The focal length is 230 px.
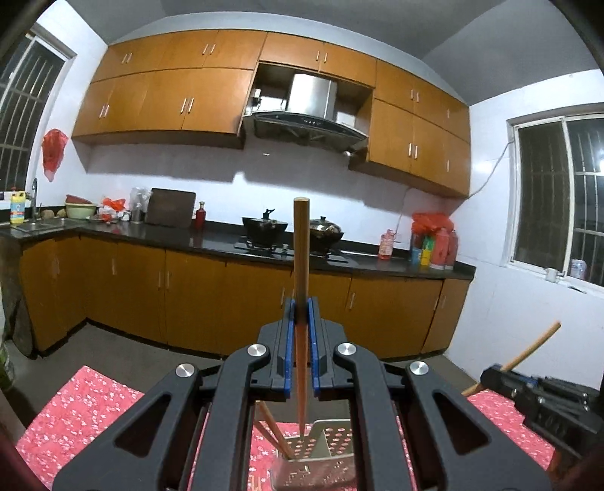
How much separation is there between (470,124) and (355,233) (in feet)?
5.542

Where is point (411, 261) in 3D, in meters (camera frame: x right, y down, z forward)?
(0.980, 0.147, 1.910)

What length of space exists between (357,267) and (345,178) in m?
0.848

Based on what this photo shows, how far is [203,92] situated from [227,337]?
65.57 inches

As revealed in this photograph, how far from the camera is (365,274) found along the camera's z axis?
1.425 meters

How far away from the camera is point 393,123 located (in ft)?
4.986

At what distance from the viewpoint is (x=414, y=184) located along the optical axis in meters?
1.882

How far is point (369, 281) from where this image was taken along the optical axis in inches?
56.48

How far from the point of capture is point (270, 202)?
1.824 meters

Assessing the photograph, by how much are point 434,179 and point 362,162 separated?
645mm

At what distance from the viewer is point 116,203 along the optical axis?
151.7 centimetres

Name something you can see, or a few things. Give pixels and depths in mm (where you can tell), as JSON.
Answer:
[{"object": "perforated pale utensil holder", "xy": [321, 453]}, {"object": "wooden chopstick", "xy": [301, 261], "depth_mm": 102}]

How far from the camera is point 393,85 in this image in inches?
57.82

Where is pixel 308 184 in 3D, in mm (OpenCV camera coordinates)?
(58, -492, 1856)

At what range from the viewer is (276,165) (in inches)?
70.69

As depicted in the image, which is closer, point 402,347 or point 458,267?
point 402,347

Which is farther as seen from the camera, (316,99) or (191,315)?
(316,99)
